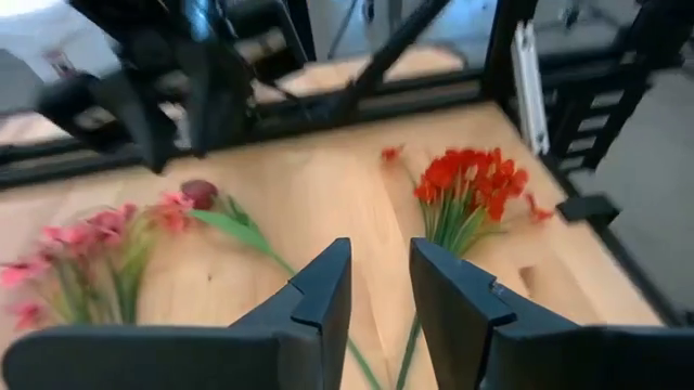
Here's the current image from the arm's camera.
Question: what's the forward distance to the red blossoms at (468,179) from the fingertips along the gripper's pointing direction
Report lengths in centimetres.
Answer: About 25.7 cm, forward only.

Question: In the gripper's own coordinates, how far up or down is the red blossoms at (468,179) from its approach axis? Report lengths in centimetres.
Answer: The gripper should go 5.1 cm down.

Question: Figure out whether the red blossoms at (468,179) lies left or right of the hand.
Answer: Hmm, right.

